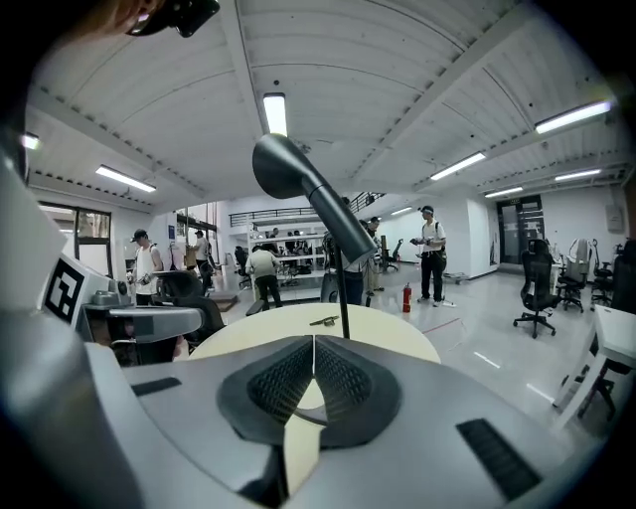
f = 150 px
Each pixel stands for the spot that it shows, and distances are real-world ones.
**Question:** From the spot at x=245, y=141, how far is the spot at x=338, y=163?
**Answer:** Around 6.0 ft.

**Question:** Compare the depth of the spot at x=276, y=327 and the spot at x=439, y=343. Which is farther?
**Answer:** My answer is the spot at x=439, y=343.

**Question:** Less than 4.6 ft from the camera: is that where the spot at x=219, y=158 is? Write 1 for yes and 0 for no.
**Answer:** 0

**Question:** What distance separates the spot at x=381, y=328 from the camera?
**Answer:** Looks like 2.2 ft.

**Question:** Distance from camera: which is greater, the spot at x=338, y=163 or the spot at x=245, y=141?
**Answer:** Farther: the spot at x=338, y=163

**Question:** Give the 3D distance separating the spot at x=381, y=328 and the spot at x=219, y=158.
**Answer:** It's about 10.6 ft.

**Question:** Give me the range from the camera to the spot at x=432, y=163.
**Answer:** I'd estimate 8.3 ft.

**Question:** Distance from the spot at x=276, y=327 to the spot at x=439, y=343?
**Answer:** Approximately 6.3 ft.

